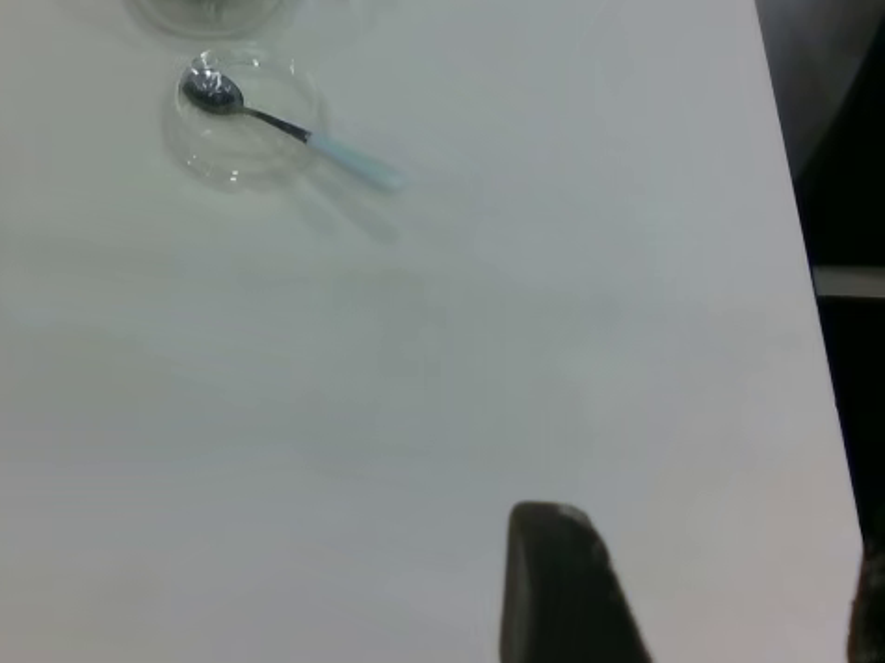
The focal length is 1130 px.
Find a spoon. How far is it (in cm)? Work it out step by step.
Position in the image: (209, 88)
Opposite edges: (183, 77), (402, 186)
Span in pixels = √((402 − 183)² + (186 − 77)²) = 245 px
Real span ≈ 13.0 cm
Depth = focal length × real span / span in pixels = 1130 × 13.0 / 245 = 60.0 cm
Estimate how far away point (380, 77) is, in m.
0.611
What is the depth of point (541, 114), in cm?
60.5
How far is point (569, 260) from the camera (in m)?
0.557
